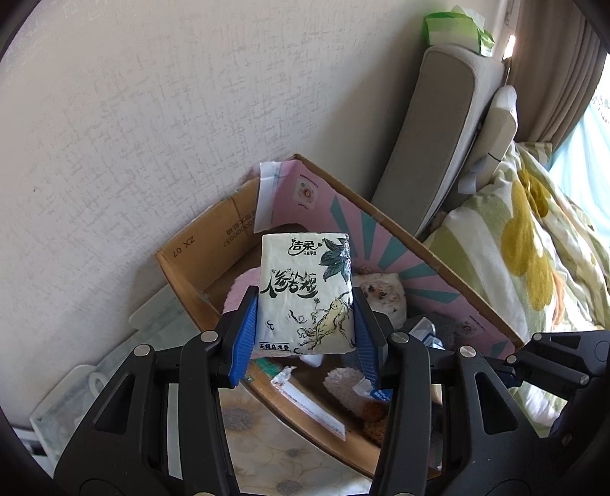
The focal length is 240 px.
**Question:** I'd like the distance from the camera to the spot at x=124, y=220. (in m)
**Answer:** About 0.145 meters from the camera.

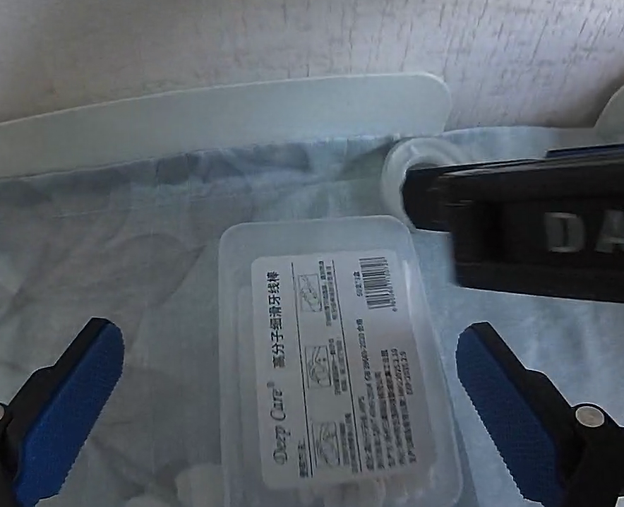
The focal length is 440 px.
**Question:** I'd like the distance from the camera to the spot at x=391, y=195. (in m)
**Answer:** About 0.167 meters from the camera.

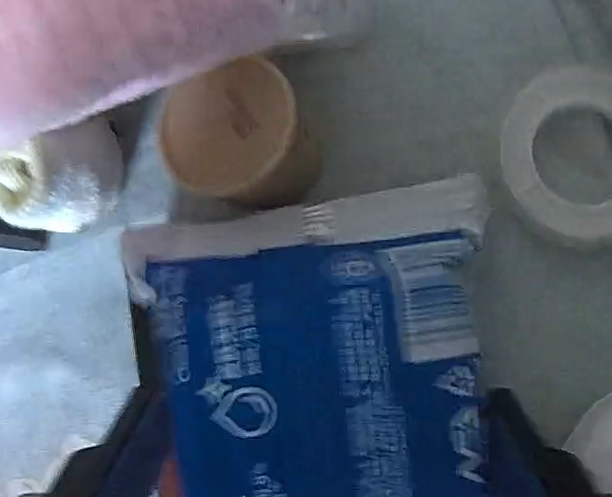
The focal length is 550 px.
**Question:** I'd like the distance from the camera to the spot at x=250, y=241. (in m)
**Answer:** About 0.106 meters from the camera.

